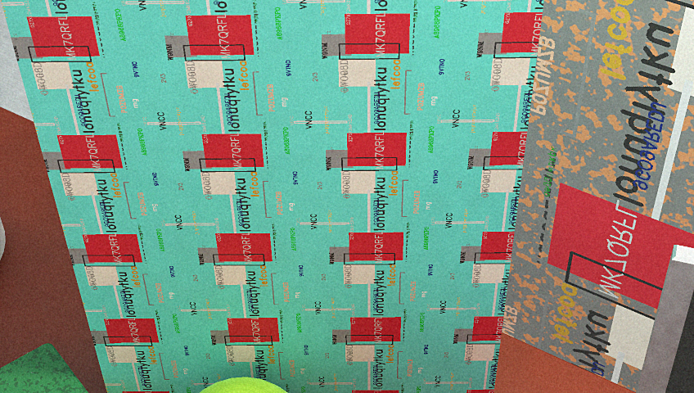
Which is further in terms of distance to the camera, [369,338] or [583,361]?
[583,361]

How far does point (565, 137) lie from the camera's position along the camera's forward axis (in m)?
0.703

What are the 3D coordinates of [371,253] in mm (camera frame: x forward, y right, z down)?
(488, 10, 24)

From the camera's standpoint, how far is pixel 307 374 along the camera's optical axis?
0.548m

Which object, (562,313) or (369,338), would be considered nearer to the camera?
(369,338)

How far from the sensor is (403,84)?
423 millimetres

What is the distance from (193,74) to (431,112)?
88mm

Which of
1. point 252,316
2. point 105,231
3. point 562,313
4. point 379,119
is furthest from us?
point 562,313

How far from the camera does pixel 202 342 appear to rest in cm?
53.1

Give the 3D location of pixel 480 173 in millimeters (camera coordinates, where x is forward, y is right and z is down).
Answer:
(455, 52, -9)

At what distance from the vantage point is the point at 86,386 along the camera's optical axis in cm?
58.2

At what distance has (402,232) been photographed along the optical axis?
0.479 metres

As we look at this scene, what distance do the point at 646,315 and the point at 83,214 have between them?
426 millimetres

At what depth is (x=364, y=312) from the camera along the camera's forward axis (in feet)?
1.691

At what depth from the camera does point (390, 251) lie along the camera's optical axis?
0.487 meters

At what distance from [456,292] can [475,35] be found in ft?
0.454

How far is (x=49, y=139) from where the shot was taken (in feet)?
1.454

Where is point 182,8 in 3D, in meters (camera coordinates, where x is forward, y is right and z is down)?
(0.400, -0.056, -0.064)

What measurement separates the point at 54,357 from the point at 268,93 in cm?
20.9

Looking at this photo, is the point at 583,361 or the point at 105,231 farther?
the point at 583,361

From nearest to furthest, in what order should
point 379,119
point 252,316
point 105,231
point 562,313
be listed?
1. point 379,119
2. point 105,231
3. point 252,316
4. point 562,313

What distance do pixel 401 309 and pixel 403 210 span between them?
0.063 meters

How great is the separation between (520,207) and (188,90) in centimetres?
38.1
